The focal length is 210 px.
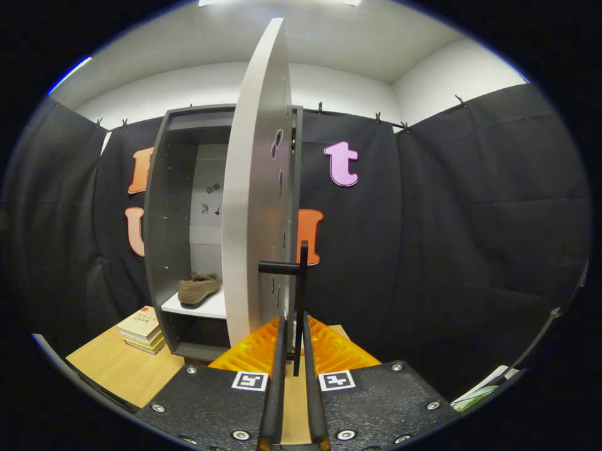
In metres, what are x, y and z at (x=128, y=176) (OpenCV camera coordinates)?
(-1.023, -0.350, 0.868)

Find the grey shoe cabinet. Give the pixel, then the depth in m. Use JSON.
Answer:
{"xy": [168, 213], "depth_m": 0.547}

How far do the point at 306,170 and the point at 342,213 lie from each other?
31.8 cm

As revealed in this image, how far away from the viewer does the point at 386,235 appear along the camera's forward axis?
109.3 cm

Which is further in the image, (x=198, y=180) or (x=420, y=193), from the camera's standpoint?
(x=420, y=193)

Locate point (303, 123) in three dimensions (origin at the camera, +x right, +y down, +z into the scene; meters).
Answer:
(0.016, -0.674, 1.050)

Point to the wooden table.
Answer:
[121, 370]

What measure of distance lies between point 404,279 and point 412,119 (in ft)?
5.422

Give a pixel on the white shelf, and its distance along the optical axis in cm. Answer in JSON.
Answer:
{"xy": [205, 307], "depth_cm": 48.5}

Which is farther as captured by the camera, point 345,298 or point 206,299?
point 345,298

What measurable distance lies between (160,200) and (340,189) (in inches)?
33.66

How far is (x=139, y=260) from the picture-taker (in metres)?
0.879

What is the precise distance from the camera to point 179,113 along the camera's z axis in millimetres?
430

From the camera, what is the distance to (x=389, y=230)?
3.596 ft

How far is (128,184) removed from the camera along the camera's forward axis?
0.868 m

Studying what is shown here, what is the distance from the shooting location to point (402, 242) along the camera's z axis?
1110 millimetres

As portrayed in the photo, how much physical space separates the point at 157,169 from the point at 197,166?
1.035 ft

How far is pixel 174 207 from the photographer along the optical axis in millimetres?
586

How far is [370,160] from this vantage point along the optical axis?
3.599 feet

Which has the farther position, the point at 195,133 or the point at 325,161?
the point at 325,161
